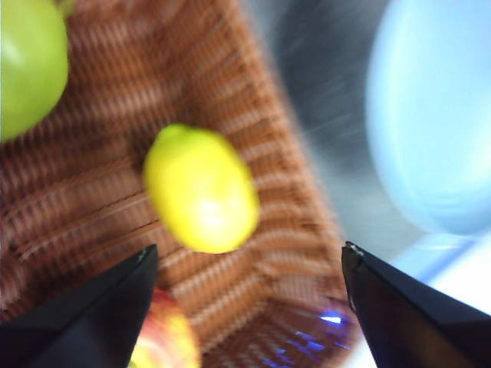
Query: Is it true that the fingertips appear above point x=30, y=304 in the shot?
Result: Yes.
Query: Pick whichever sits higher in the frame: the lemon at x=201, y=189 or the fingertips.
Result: The lemon at x=201, y=189.
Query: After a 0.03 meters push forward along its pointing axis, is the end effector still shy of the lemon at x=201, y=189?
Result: Yes.
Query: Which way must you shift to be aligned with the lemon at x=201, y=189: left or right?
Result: left
